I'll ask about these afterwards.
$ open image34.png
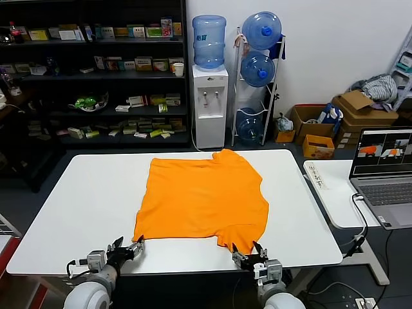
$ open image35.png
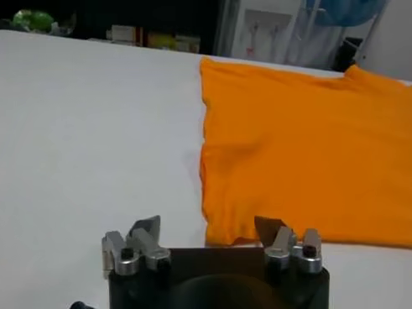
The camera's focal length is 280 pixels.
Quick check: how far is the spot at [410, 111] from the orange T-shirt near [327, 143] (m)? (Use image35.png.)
~0.25 meters
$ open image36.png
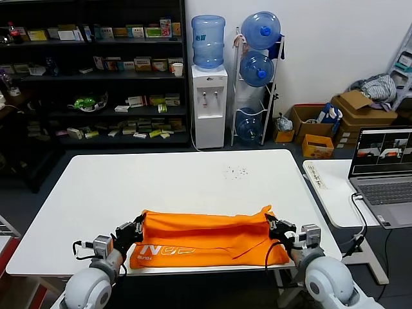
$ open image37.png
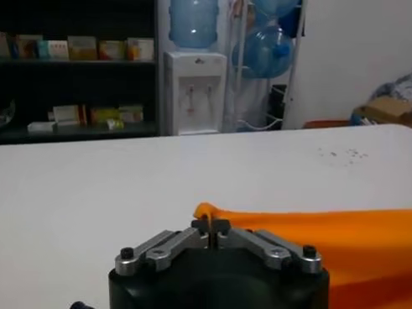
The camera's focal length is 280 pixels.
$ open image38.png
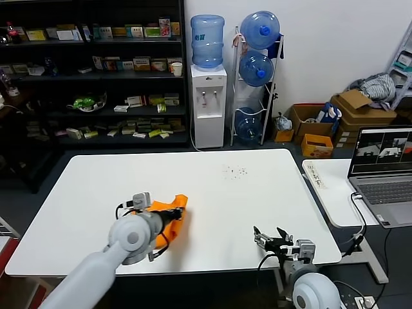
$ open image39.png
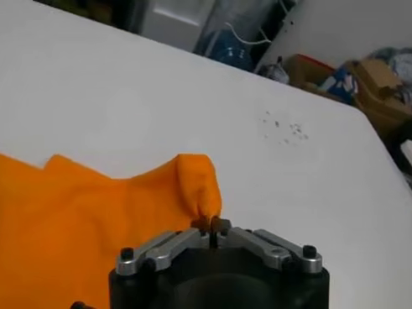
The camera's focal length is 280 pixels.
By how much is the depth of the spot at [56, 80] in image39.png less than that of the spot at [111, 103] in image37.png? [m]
1.34 meters
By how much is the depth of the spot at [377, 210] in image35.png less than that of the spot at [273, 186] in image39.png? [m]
0.17 meters
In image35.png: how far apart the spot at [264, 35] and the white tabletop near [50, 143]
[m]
~1.34 meters
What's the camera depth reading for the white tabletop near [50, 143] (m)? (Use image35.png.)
~0.30 meters
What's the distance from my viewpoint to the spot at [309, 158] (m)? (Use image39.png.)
~0.54 meters
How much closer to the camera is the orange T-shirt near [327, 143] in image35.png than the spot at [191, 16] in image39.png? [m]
1.00 meters
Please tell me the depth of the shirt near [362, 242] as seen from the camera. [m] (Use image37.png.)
~0.26 meters
